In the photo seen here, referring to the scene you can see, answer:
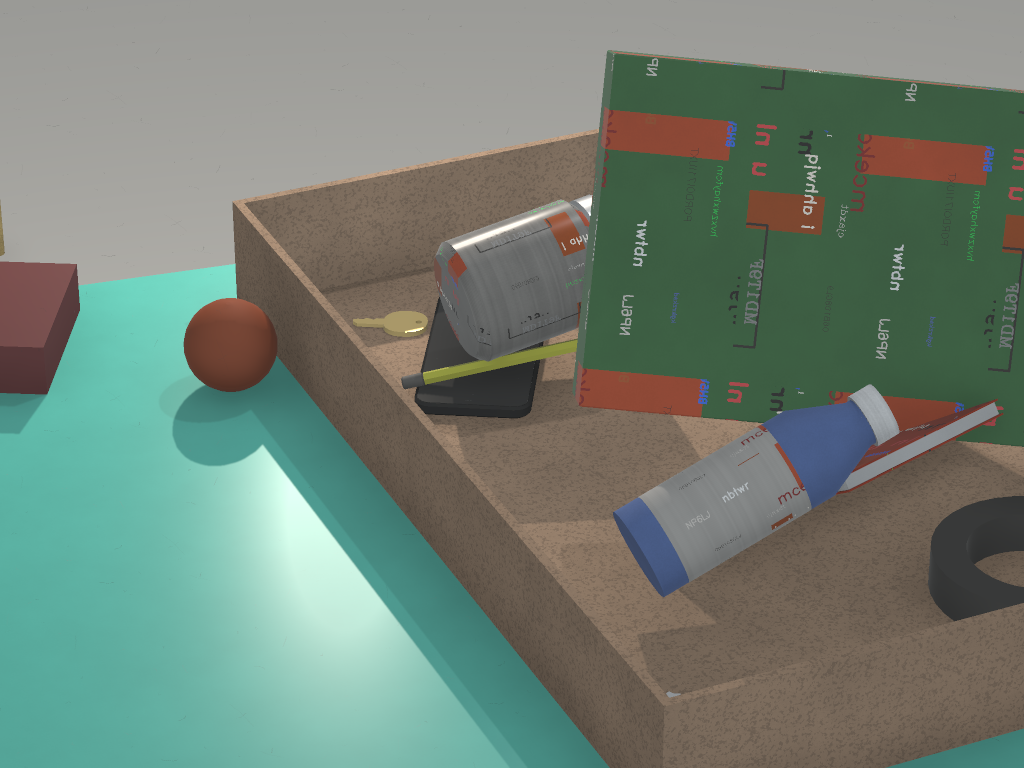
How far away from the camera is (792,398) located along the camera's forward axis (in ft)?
6.048

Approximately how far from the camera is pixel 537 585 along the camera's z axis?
1.747 metres

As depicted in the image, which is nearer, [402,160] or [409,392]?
[409,392]

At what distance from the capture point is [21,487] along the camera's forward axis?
1944 mm

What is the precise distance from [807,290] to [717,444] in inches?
6.81

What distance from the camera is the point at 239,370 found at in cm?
201.1

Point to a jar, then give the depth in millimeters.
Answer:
[515,279], 1989 millimeters

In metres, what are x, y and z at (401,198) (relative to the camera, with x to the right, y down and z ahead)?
(-0.070, -0.118, 2.143)

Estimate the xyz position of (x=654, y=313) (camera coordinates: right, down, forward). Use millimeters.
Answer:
(78, -38, 1833)

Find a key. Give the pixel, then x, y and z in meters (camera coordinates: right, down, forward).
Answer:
(398, 323), at (-0.071, -0.038, 2.103)

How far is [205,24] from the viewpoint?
4.260 meters

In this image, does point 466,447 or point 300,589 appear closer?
point 300,589

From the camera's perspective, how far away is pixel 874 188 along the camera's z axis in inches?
72.04

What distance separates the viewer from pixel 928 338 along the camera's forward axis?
6.045 ft

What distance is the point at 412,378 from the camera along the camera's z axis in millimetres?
2021

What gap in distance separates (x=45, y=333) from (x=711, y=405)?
0.440 metres

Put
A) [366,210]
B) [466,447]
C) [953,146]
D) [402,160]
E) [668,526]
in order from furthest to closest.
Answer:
[402,160], [366,210], [466,447], [953,146], [668,526]

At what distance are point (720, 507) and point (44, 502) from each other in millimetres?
430

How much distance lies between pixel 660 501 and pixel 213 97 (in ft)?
7.930
